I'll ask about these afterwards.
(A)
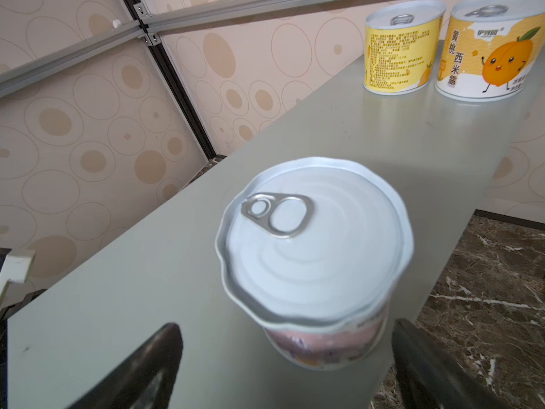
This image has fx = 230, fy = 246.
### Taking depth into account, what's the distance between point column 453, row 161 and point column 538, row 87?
5.3 inches

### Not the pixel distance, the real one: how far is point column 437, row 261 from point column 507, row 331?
16.4 inches

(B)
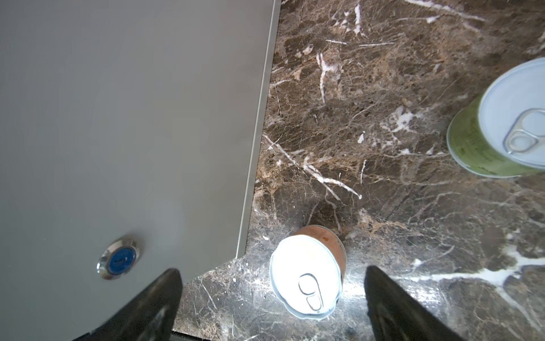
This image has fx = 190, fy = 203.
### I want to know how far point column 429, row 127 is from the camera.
8.3 inches

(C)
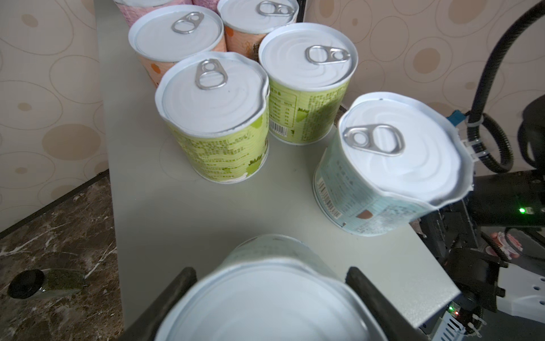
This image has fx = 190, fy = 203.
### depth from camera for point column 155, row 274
5.2 inches

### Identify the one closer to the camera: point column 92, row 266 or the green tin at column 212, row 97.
the green tin at column 212, row 97

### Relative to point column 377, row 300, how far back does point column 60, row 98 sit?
13.5 inches

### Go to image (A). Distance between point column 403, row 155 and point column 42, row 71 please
29.2 inches

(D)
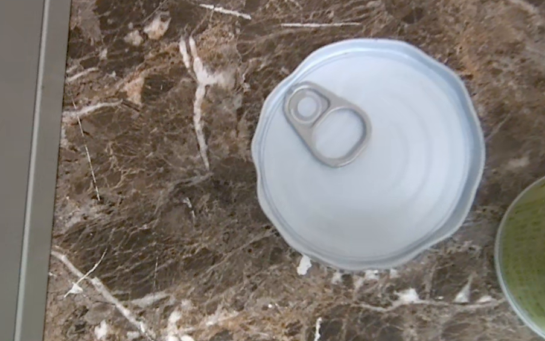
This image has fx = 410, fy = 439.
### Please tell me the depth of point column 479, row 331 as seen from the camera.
7.4 inches

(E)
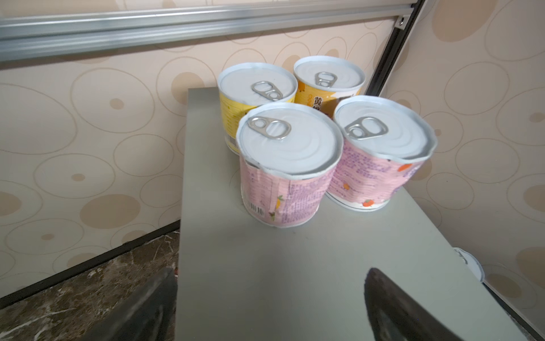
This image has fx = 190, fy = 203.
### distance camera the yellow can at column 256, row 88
6.9 inches

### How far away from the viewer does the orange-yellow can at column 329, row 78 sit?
7.7 inches

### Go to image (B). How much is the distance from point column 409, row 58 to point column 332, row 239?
8.6 inches

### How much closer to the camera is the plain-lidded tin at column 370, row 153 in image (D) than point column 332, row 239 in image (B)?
2.7 inches

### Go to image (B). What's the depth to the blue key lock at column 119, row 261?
5.3 inches

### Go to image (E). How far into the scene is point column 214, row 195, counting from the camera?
6.8 inches

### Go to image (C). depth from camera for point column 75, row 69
15.8 inches

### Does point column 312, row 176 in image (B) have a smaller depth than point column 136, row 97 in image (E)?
yes

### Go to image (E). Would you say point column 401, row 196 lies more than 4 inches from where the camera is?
yes

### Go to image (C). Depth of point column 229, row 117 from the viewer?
4.7 inches

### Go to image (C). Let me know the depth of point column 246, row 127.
4.6 inches

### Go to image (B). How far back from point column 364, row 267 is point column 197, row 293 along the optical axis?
3.9 inches

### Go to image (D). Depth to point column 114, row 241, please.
8.3 inches

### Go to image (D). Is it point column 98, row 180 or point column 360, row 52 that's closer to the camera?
point column 360, row 52

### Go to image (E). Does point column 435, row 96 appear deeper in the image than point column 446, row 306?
yes

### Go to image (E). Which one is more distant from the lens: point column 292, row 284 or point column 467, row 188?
point column 467, row 188

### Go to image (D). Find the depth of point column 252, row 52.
8.9 inches

